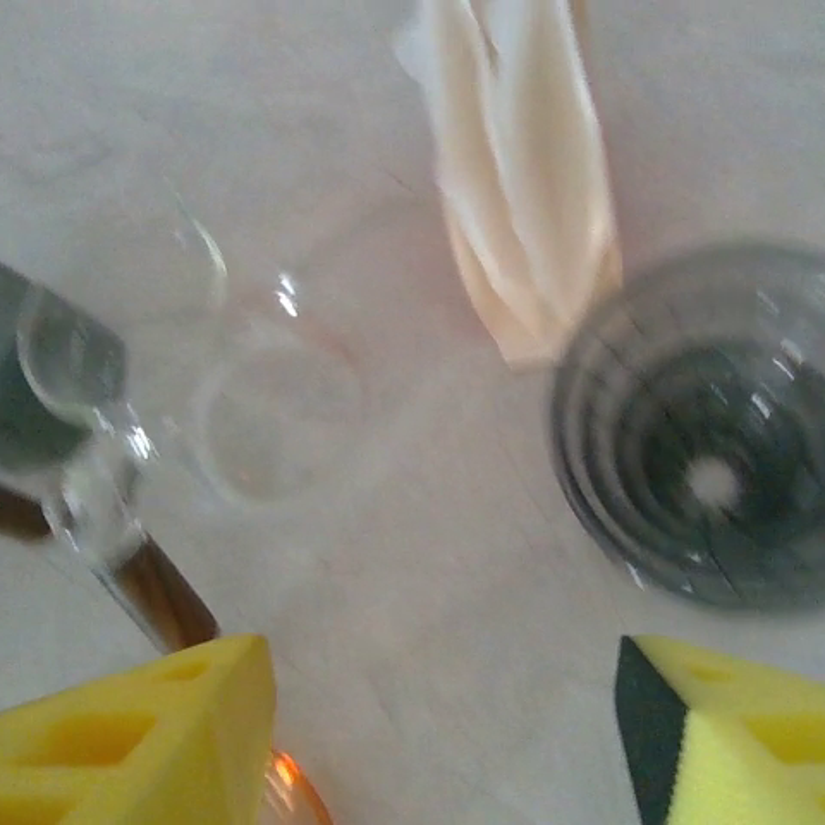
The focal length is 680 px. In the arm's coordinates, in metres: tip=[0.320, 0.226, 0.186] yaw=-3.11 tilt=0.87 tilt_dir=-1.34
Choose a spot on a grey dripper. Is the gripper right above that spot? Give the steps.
Grey dripper: pixel (762, 447)
Where the gripper would land: (556, 683)
Gap right in the picture: about 0.080 m
Gap up in the picture: about 0.075 m
Picture right, in the arm's axes = (cos(yaw), sin(yaw)) = (cos(-3.11), sin(-3.11)) = (-1.000, -0.032)
Picture up, in the arm's axes = (-sin(yaw), cos(yaw)) = (0.032, -1.000)
Move = gap right * picture right + gap up * picture up = 0.080 * (-1.000, -0.032) + 0.075 * (0.032, -1.000) = (-0.078, -0.078) m
New position = tip + move = (0.320, 0.226) + (-0.078, -0.078) = (0.242, 0.148) m
Distance to move = sqrt((-0.078)^2 + (-0.078)^2) = 0.110 m
Lined up (within 0.02 m)? 0.110 >= 0.02, so no
